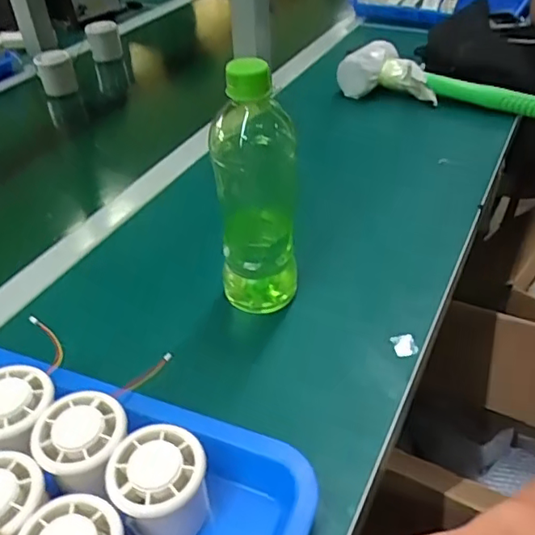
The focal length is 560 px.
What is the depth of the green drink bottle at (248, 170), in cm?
45.9
